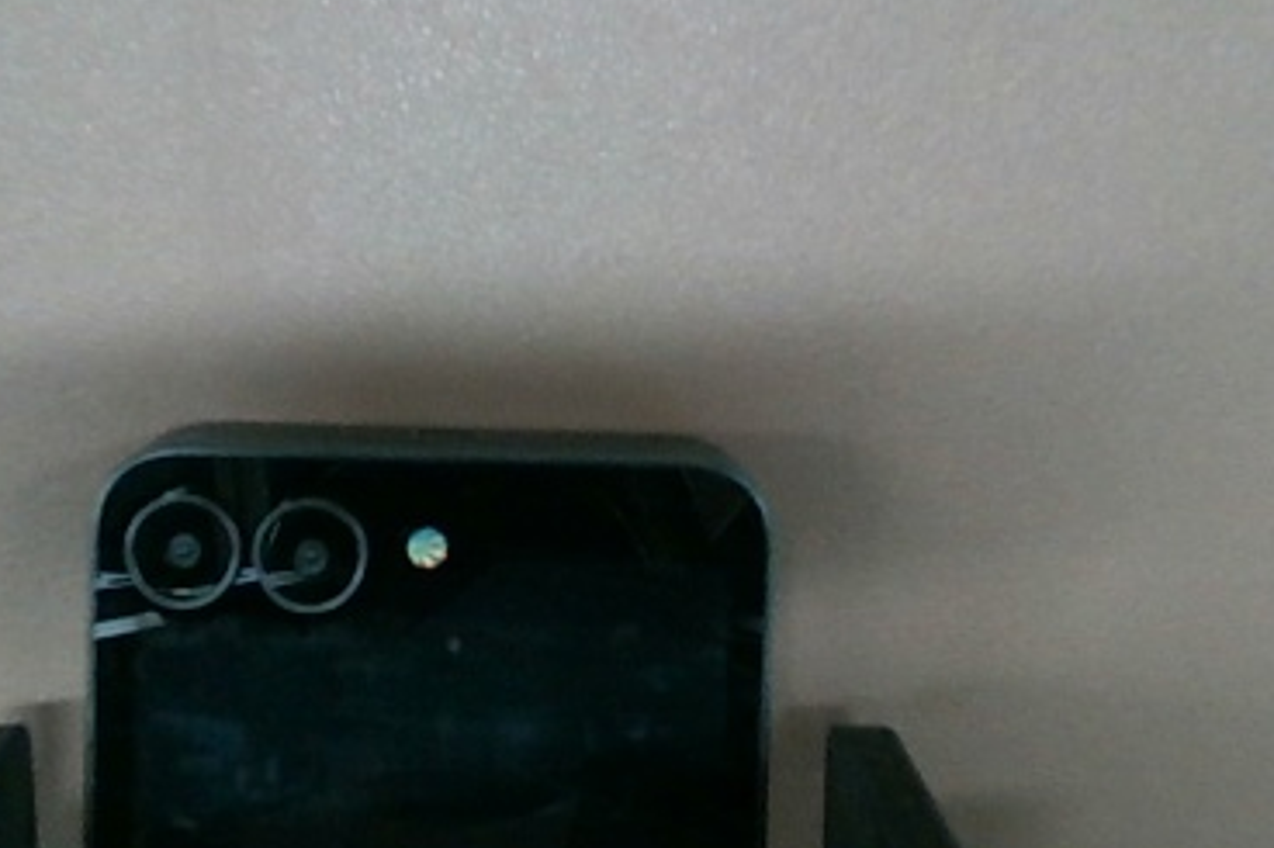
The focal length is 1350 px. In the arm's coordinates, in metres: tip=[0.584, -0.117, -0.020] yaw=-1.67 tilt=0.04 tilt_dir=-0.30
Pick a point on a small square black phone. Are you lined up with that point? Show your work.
Small square black phone: pixel (427, 756)
Going straight down, the gripper lands at: (432, 757)
Error right in the picture ≈ 0.001 m
Error up in the picture ≈ 0.013 m
Picture right, in the arm's axes = (cos(yaw), sin(yaw)) = (cos(-1.67), sin(-1.67)) = (-0.099, -0.995)
Picture up, in the arm's axes = (-sin(yaw), cos(yaw)) = (0.995, -0.099)
Move = error right · picture right + error up · picture up = 0.001 · (-0.099, -0.995) + 0.013 · (0.995, -0.099) = (0.013, -0.002) m
Target = tip + move = (0.584, -0.117) + (0.013, -0.002) = (0.597, -0.119) m
Length of the move = √(0.013² + (-0.002)²) = 0.013 m
Lined up (within 0.02 m)? 0.013 < 0.02, so yes
